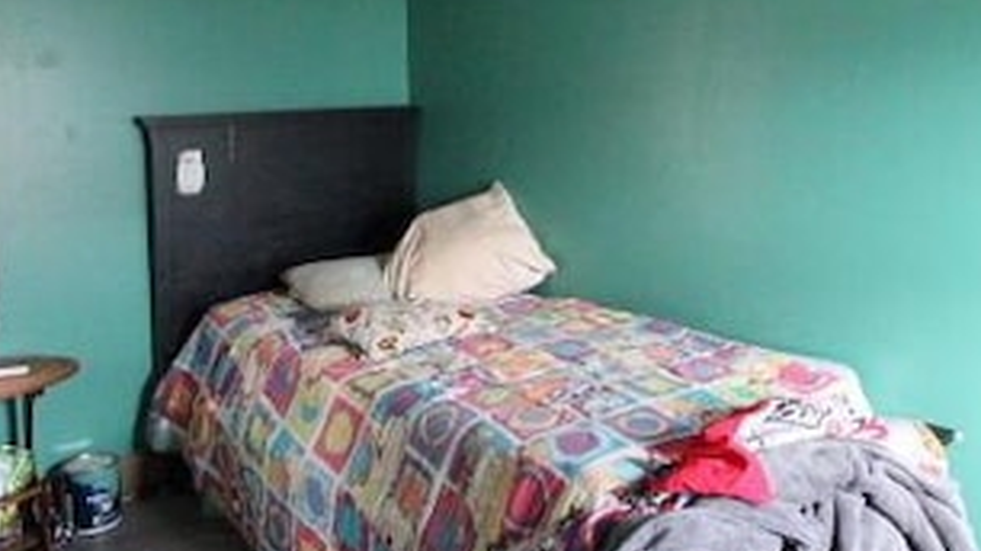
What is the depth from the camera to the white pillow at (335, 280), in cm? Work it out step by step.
Edges: (285, 290), (386, 279)
Physical span parallel to the image plane ≈ 37.3 cm
Apparent span = √((386 - 285)² + (290 - 279)²) = 102 px
Focal length ≈ 960 px
Depth = focal length · physical span / apparent span = 960 · 37.3 / 102 = 351.1 cm
